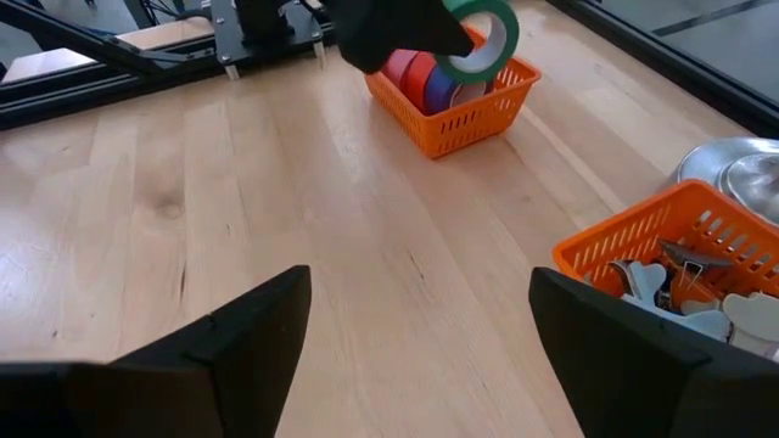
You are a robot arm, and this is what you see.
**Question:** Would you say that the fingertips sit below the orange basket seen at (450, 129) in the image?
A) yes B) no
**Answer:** A

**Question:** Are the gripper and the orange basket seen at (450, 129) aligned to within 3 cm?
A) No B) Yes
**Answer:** A

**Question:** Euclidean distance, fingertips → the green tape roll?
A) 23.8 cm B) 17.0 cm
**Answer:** A

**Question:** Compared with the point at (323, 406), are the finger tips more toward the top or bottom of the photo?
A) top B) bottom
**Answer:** A

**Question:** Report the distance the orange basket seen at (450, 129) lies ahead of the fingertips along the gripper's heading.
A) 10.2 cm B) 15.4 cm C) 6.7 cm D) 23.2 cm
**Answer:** D

